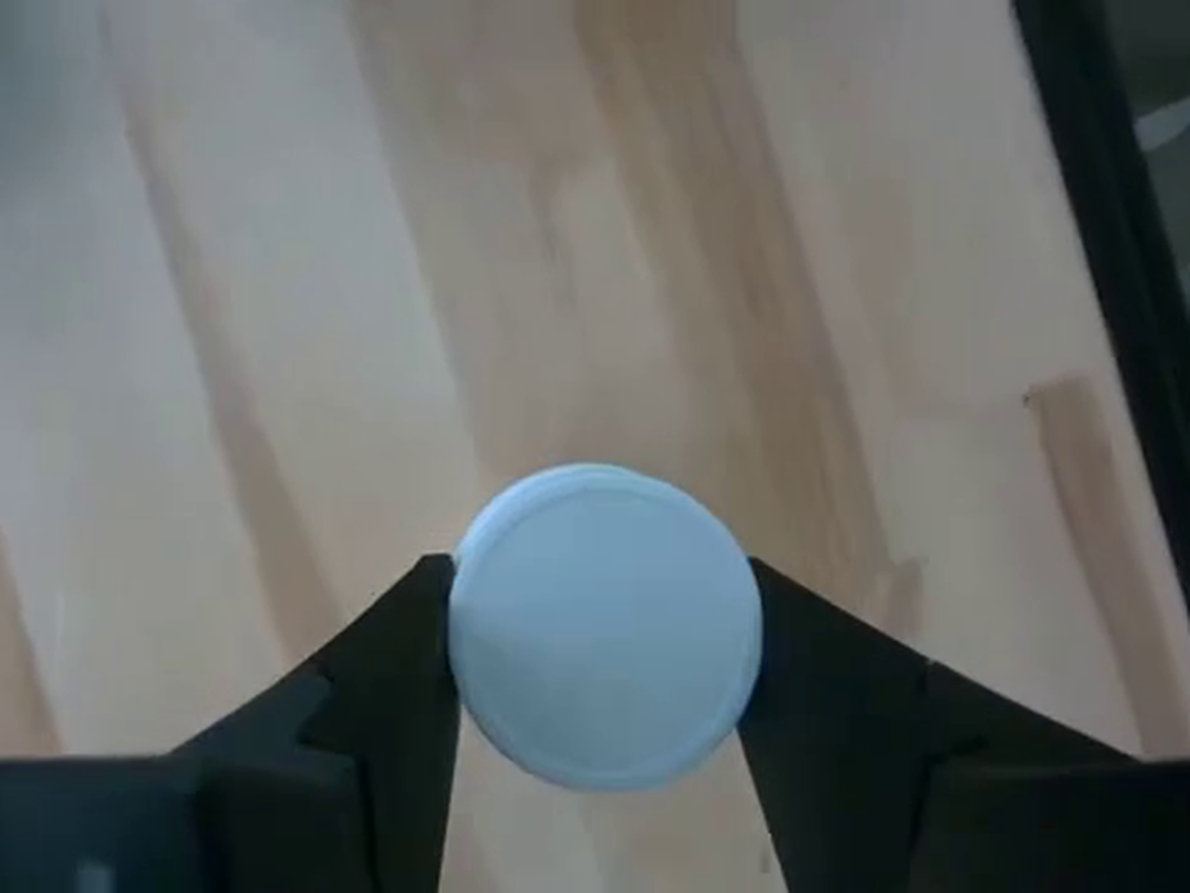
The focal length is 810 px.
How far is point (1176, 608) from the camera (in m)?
0.18
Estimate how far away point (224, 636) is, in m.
0.15
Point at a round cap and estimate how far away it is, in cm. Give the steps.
Position in the image: (603, 611)
Opposite edges: (604, 467), (604, 787)
Span in the image = 787 - 467 = 320 px
Real span ≈ 3.6 cm
Distance from the camera = focal length · real span / span in the image = 810 · 3.6 / 320 = 9.1 cm
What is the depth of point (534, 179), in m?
0.16
